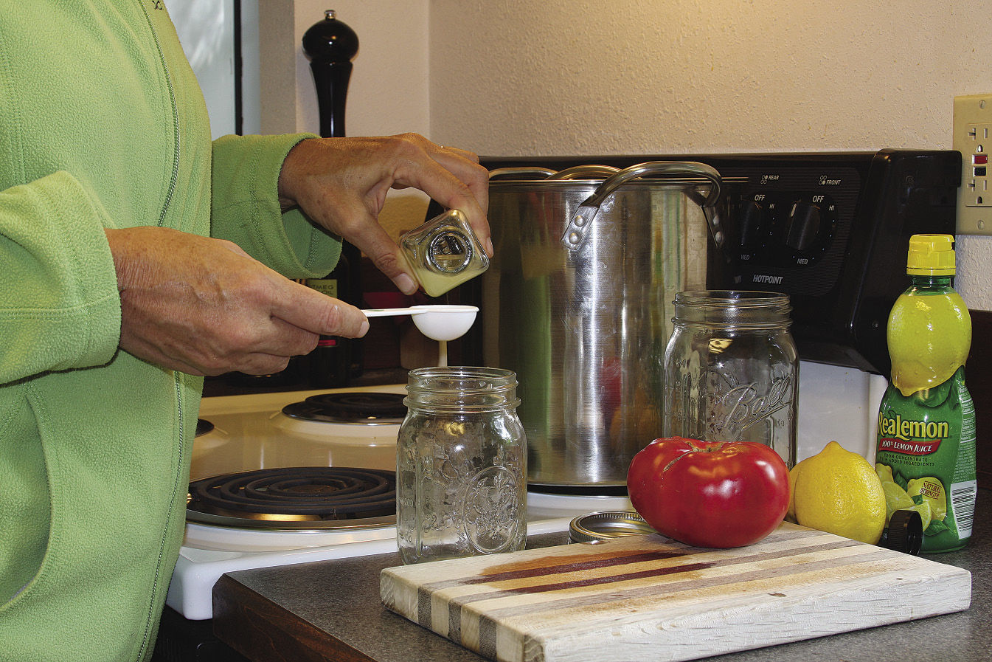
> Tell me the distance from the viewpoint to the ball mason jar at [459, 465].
Close to 0.982 m.
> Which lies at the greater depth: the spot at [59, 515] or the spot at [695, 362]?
The spot at [695, 362] is deeper.
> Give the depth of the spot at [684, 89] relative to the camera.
The camera is 1.405 m from the spot at [684, 89].
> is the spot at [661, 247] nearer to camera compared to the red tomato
no
